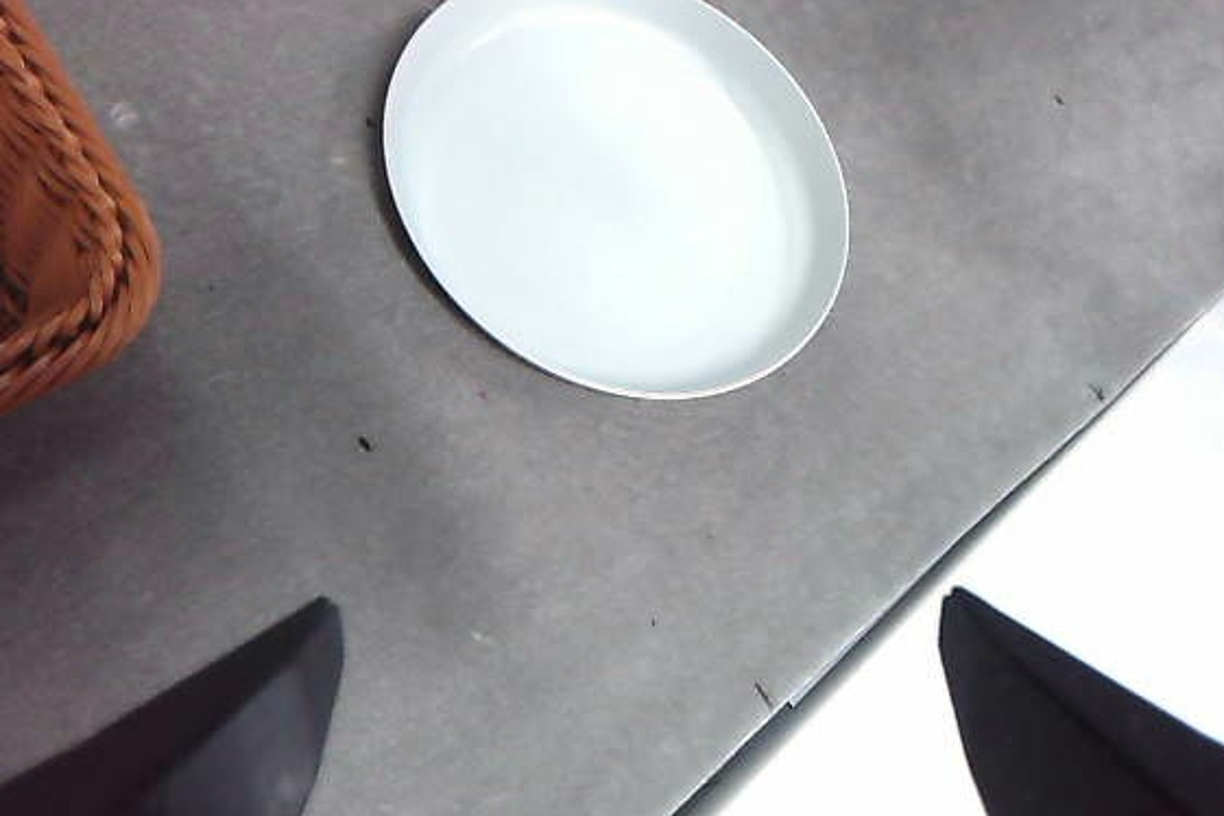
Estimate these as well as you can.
Distance from the plate @ (616, 175) to the wicker basket @ (44, 241)? Give it in m.
Answer: 0.199 metres
Looking at the plate, how wide is it? Give it in m.
Answer: 0.189 metres
Quick one: depth of the plate? Give it in m.
Answer: 0.393 metres
